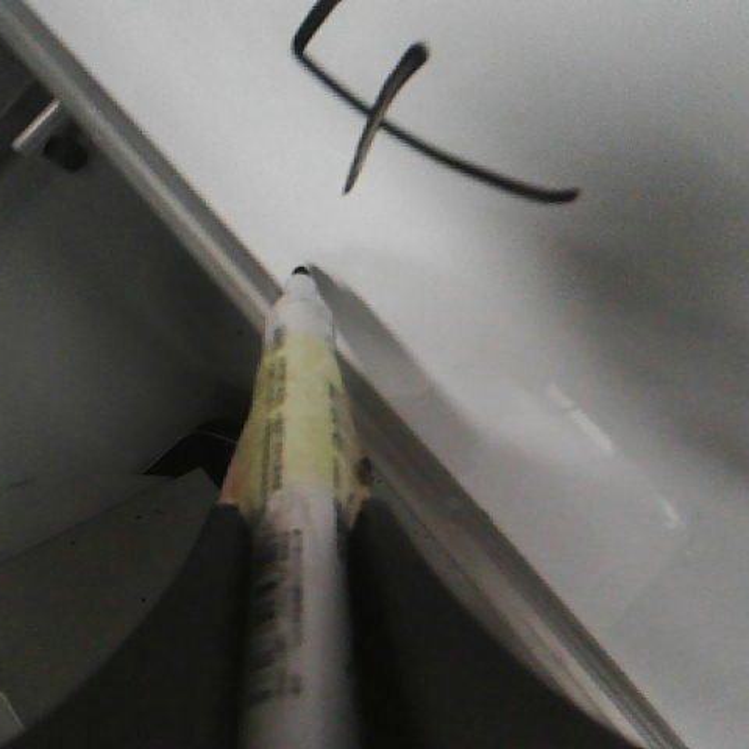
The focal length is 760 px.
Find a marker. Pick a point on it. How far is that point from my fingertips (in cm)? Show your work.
Where the fingertips would meet: pixel (310, 566), depth: about 11.7 cm
Marker: pixel (297, 484), depth: about 10.8 cm
Forward = object depth - fingertip depth = 10.8 - 11.7 = -0.9 cm
Right of the fingertips: about -0.2 cm
Down from the fingertips: about -1.4 cm
Straight-line distance = sqrt(forward^2 + right^2 + down^2) = sqrt((-0.9)^2 + (-0.2)^2 + (-1.4)^2) = 1.7 cm
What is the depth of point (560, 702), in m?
0.067
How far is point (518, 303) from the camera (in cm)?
14.7
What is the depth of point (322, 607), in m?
0.091
